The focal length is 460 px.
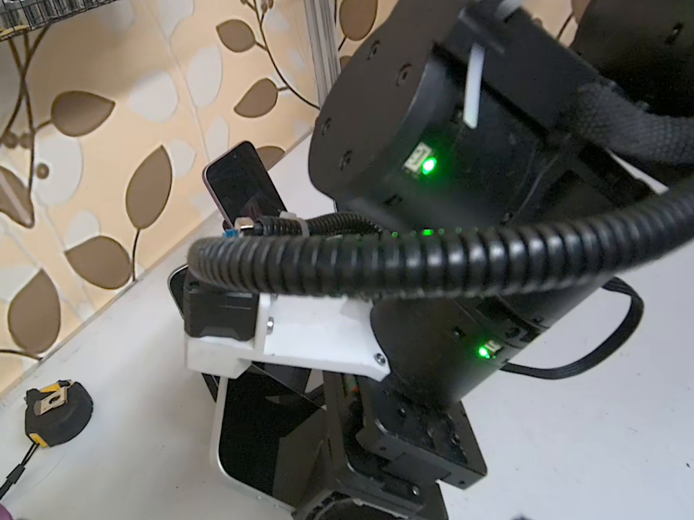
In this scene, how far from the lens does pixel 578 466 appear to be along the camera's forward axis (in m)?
0.372

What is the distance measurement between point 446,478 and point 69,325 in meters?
0.560

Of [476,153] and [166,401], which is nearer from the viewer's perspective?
[476,153]

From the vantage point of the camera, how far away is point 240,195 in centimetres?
48.2

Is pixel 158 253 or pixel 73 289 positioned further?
pixel 158 253

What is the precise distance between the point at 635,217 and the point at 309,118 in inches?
34.83

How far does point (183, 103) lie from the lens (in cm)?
66.3

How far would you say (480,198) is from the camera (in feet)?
0.483

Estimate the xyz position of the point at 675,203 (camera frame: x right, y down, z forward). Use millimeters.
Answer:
(57, -9, 93)

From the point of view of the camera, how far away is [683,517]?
0.340 metres

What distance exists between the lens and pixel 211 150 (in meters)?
0.728

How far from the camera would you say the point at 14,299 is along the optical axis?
50.8 centimetres

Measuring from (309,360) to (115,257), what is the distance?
1.726 feet

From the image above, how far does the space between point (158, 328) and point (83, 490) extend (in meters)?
0.192

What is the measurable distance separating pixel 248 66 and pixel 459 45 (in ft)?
2.304

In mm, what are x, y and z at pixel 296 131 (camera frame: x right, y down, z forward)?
(-105, -230, 902)

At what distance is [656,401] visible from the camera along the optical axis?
0.406 m

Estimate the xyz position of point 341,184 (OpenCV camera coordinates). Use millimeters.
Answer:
(-3, -21, 142)

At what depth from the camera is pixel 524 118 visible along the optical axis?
0.488 ft

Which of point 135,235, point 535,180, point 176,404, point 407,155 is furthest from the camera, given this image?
point 135,235

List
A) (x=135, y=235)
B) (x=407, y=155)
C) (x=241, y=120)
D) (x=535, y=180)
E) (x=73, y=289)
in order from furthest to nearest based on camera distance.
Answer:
1. (x=241, y=120)
2. (x=135, y=235)
3. (x=73, y=289)
4. (x=535, y=180)
5. (x=407, y=155)

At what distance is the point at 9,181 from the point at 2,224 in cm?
4.8

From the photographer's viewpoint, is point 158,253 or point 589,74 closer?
point 589,74
